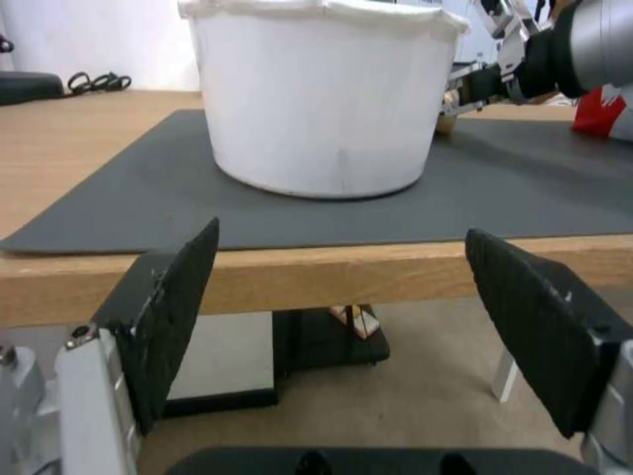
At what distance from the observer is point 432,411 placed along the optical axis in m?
1.094

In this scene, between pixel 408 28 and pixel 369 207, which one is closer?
pixel 408 28

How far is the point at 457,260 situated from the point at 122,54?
0.794 m

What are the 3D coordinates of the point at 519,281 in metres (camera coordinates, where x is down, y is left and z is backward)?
(0.010, -0.062, -0.096)

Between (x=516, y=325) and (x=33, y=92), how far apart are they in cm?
71.4

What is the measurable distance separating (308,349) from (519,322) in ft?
3.773

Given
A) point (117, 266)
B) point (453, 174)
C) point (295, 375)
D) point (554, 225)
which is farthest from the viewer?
point (295, 375)

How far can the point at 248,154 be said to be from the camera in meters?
0.232

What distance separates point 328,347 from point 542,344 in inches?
45.79

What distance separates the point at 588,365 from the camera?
2.90 inches

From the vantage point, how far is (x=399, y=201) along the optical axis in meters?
0.264

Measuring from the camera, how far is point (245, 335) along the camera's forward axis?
3.266ft

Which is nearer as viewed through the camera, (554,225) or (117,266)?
(117,266)

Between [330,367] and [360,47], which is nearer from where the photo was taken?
[360,47]

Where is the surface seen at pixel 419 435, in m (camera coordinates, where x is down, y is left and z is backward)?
(0.479, -0.334, -1.027)

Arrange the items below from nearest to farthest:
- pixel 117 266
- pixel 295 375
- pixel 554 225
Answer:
pixel 117 266 → pixel 554 225 → pixel 295 375

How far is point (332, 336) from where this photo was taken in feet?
4.095

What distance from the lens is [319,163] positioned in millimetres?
228

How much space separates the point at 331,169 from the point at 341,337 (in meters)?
1.068

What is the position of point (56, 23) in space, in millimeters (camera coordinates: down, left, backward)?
(-343, 555, -674)

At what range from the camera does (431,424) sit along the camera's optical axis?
1056mm

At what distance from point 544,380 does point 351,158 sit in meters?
0.166

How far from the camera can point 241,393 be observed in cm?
105.7
